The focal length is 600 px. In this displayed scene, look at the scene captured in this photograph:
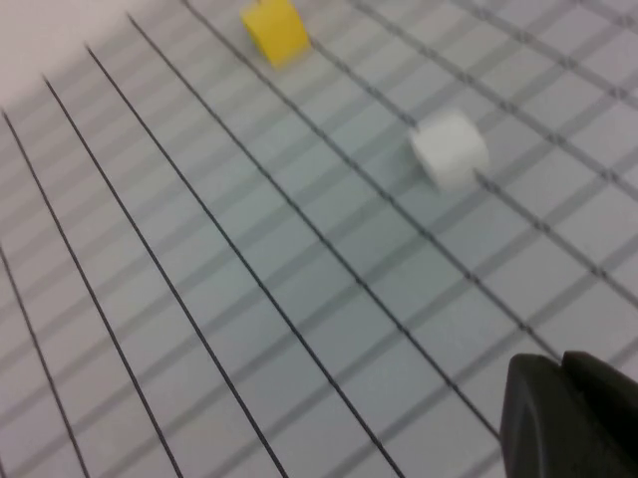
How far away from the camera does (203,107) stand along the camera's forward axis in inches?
24.05

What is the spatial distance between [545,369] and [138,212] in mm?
501

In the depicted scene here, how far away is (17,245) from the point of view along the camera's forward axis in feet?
1.923

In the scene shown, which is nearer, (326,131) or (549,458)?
(549,458)

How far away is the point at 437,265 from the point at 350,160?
0.131m

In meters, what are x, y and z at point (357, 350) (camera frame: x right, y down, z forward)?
(0.025, 0.073, 0.419)

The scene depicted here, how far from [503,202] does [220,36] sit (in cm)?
37.8

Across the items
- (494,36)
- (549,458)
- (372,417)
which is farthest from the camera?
(494,36)

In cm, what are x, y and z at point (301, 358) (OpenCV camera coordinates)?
(-1.4, 8.0, 42.9)

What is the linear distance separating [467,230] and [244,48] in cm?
33.1

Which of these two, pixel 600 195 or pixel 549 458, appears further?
pixel 600 195

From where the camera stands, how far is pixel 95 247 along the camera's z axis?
1.813 feet

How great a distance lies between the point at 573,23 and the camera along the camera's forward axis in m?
0.517

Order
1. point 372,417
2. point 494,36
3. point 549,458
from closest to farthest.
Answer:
point 549,458 < point 372,417 < point 494,36

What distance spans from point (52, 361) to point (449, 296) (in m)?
0.322

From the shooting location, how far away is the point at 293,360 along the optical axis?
0.429 metres

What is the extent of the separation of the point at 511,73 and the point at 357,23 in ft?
0.565

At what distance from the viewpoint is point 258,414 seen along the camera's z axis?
417mm

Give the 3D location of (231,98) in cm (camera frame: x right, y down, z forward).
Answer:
(-9.0, -14.7, 60.5)

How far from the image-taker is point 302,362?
427mm

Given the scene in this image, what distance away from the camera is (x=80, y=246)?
1.835 feet

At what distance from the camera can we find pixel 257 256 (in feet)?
1.608

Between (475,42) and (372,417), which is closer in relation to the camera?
(372,417)
